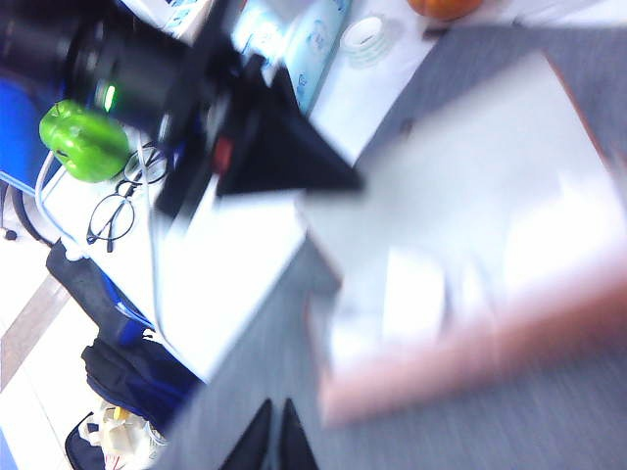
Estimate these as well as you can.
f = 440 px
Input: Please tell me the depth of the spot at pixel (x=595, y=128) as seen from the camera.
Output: ~23.1 cm
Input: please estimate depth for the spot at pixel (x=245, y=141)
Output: ~21.8 cm
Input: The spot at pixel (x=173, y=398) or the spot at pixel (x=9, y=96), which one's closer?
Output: the spot at pixel (x=9, y=96)
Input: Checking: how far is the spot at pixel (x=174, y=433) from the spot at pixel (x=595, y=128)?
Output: ~31.0 cm
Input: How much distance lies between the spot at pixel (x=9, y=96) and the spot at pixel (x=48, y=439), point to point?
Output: ~152.8 cm
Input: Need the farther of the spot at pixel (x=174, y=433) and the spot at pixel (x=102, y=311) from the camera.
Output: the spot at pixel (x=102, y=311)
